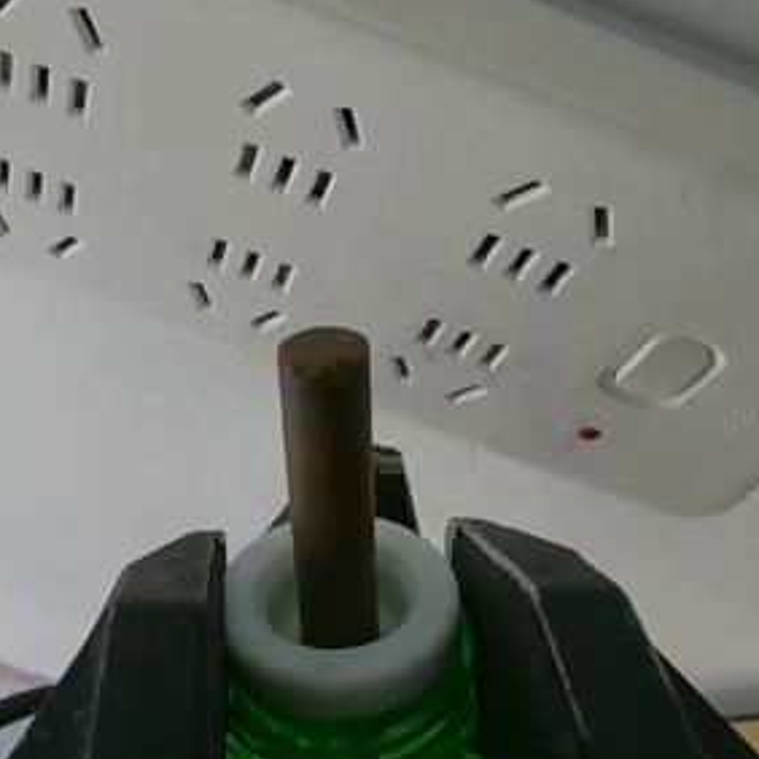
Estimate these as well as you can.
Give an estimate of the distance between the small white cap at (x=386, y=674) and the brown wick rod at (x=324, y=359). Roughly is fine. The distance is about 3 centimeters.
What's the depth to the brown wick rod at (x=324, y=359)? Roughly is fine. Its depth is about 8 centimeters.
